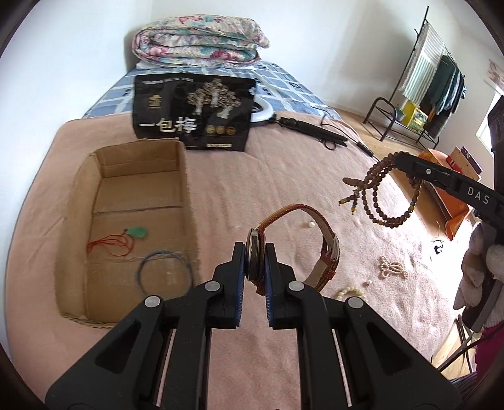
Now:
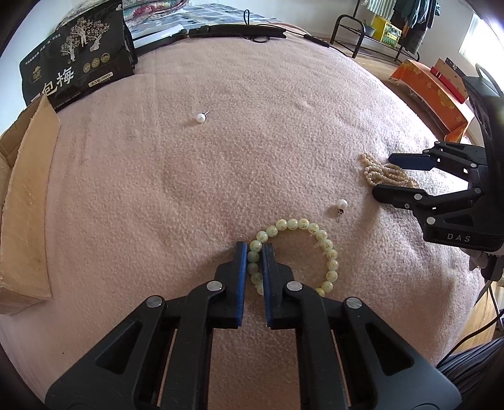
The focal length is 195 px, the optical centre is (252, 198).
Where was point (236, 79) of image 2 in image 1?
[323, 194]
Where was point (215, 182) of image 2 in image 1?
hidden
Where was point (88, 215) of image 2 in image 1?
hidden
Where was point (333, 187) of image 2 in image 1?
[366, 273]
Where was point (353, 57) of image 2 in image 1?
[381, 140]
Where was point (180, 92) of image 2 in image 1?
[293, 196]
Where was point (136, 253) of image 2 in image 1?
hidden
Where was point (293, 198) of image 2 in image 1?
[350, 277]
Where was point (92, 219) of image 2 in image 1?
hidden
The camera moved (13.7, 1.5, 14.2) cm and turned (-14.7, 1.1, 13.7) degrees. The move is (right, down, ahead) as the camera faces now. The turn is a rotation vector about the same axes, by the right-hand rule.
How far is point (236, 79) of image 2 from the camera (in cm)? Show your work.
Match in image 1: (323, 194)
Lens distortion: too large to triangulate
Estimated depth ≈ 20.8 cm
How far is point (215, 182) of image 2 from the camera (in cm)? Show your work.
Match in image 1: hidden, so can't triangulate
Estimated depth ≈ 13.9 cm
